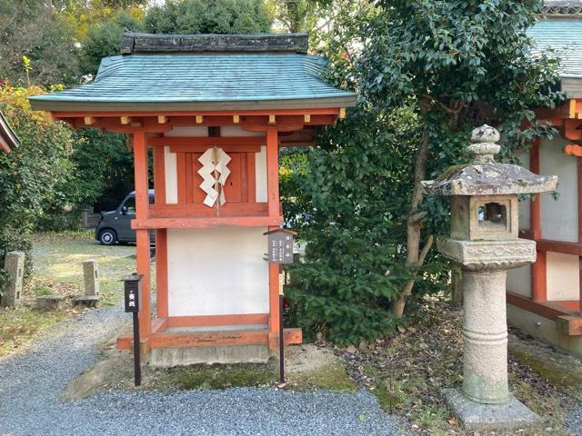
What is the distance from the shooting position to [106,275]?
1038 centimetres

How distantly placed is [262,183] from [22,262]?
17.1ft

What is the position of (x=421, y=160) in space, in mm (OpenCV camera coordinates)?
(1671, -739, 5414)

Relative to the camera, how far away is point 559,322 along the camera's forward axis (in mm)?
5145

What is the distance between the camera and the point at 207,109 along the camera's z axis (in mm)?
4258

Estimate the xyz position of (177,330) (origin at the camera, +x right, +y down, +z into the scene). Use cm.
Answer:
(-141, 140, 527)

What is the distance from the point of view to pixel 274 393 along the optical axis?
417cm

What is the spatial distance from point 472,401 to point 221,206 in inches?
132

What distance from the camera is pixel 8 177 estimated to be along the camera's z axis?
7527 mm

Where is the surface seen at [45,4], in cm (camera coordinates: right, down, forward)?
(-1123, -977, 1938)

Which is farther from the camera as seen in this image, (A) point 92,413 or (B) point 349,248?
(B) point 349,248

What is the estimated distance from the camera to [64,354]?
5555 mm

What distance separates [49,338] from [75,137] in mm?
8233

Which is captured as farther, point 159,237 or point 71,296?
point 71,296

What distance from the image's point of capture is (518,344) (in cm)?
561

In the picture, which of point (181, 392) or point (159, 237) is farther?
point (159, 237)

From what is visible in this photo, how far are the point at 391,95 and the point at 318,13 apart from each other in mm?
5483

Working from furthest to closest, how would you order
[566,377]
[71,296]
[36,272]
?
[36,272]
[71,296]
[566,377]

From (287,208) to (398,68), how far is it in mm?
2292

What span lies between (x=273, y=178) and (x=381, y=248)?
168cm

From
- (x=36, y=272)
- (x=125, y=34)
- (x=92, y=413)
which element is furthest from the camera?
(x=36, y=272)

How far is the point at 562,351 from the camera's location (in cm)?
529

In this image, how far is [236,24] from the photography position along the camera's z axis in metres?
17.5
